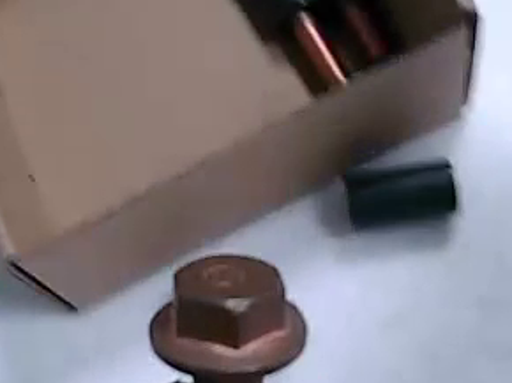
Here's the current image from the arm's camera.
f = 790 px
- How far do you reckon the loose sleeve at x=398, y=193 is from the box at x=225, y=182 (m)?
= 0.06
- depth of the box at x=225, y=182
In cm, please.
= 26
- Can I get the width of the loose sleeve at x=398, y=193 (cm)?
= 2
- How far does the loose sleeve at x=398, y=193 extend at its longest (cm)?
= 4
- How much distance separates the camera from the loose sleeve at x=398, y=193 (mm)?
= 264
